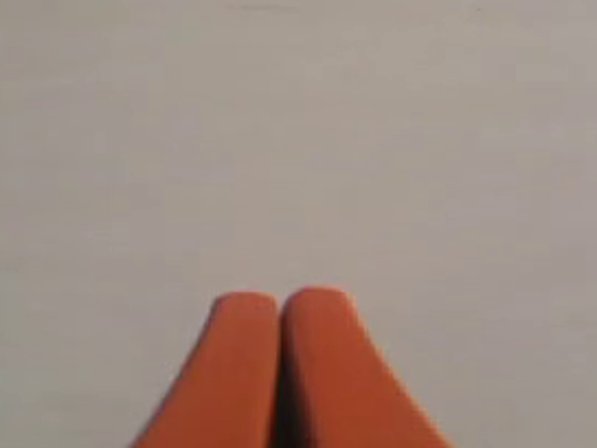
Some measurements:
[request] is the camera less than 20 centimeters away from pixel x=508, y=238
A: No B: Yes
[reply] A: No
[request] Depth estimate for pixel x=558, y=71, please.
A: 13 centimeters B: 6 centimeters C: 52 centimeters D: 26 centimeters
[reply] C: 52 centimeters
[request] From this vantage point, how far off is pixel x=411, y=385?
A: 73 centimeters B: 37 centimeters
[reply] B: 37 centimeters
[request] Nearer to camera: pixel x=325, y=49, or pixel x=277, y=165?
A: pixel x=277, y=165 B: pixel x=325, y=49
[reply] A: pixel x=277, y=165
